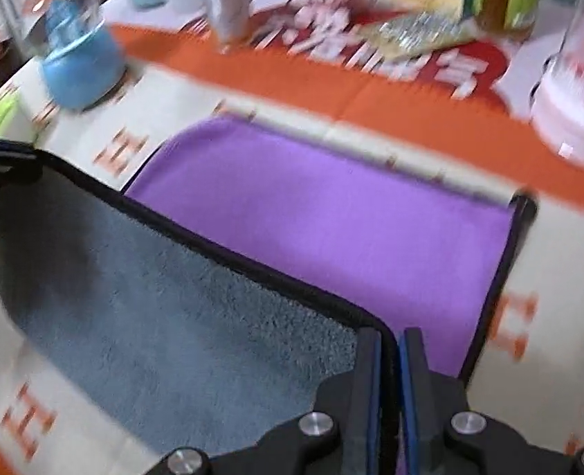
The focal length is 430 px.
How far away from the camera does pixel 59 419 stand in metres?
0.248

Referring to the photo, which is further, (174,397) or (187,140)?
(187,140)

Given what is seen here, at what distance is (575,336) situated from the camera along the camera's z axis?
216 mm

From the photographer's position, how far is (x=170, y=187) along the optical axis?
0.332m

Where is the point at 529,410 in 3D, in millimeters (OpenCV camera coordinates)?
(131, 102, 200)

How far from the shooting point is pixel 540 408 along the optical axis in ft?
0.654

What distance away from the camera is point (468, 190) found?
284mm

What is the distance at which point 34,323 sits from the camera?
273 mm

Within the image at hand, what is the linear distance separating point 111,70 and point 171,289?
33.9cm

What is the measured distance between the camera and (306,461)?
0.236 ft

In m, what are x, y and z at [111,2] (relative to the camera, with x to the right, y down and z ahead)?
(-0.346, -0.404, 0.626)

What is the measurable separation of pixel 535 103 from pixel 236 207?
10.55 inches

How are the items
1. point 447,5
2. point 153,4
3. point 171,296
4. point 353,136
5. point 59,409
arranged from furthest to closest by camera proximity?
point 153,4, point 447,5, point 353,136, point 59,409, point 171,296

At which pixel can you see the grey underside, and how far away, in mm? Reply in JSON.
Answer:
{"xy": [165, 320], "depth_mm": 202}

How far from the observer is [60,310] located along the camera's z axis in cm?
25.3

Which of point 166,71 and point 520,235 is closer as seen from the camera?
point 520,235

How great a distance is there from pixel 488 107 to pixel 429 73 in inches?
2.79

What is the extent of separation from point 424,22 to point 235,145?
0.847 ft
